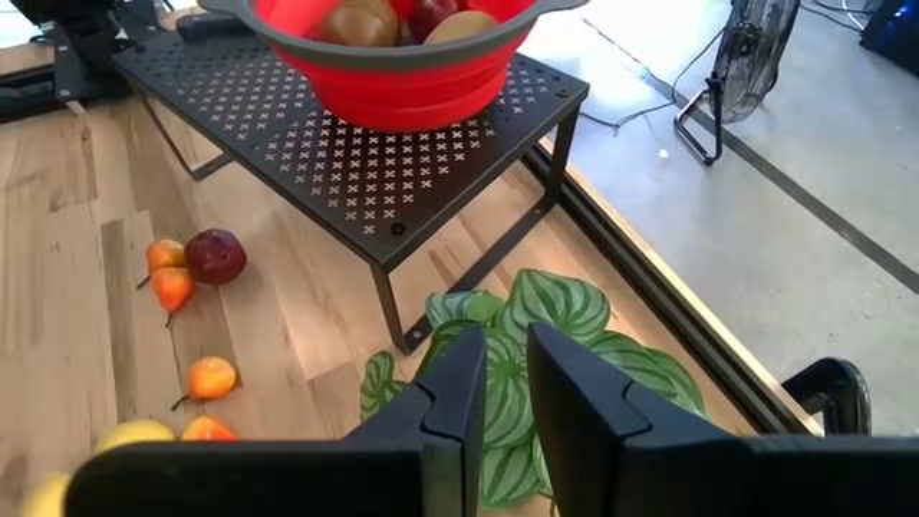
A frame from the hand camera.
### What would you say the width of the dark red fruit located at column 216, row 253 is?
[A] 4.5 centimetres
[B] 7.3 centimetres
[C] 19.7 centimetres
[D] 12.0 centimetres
[A] 4.5 centimetres

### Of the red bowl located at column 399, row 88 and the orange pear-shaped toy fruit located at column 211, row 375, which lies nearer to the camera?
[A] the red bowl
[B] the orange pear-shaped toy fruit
[A] the red bowl

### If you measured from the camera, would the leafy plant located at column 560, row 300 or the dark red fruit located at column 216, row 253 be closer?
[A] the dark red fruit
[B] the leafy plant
[B] the leafy plant

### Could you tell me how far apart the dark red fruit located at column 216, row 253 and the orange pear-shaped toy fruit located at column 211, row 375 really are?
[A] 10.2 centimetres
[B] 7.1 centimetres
[A] 10.2 centimetres

